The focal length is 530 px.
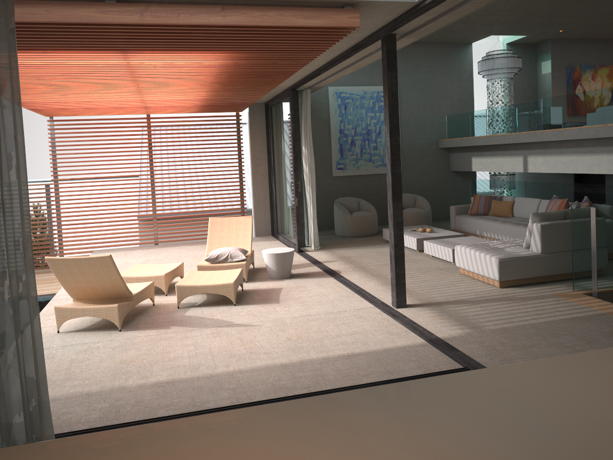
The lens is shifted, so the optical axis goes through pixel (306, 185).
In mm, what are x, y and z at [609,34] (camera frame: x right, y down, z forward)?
(7286, -3637, 12736)

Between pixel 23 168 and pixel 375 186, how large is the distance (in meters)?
10.0

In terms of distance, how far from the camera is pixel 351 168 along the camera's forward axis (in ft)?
40.3

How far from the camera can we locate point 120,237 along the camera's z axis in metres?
11.1

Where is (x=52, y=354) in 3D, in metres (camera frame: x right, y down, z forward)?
(-2.35, 1.56, 4.90)

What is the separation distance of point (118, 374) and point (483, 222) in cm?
714

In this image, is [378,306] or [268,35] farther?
[378,306]

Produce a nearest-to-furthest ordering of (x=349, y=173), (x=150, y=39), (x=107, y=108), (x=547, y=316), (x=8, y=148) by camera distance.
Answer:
(x=8, y=148)
(x=150, y=39)
(x=547, y=316)
(x=107, y=108)
(x=349, y=173)

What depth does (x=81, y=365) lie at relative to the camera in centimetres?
459

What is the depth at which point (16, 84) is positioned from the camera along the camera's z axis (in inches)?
117

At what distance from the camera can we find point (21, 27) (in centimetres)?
401

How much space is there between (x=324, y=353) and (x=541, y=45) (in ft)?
37.9

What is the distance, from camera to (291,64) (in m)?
6.13

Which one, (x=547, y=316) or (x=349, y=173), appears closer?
(x=547, y=316)

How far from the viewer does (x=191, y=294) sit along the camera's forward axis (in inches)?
245

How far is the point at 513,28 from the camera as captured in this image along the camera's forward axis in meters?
11.6

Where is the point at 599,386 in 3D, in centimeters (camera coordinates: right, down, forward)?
(94, 64, 170)

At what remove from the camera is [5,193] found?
9.74ft

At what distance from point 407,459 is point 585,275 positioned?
5641mm

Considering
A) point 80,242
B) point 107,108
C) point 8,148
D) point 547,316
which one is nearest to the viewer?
point 8,148

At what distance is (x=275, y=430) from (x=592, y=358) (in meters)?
1.20

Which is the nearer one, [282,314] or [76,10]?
[76,10]

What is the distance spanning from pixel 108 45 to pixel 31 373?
2.82 meters
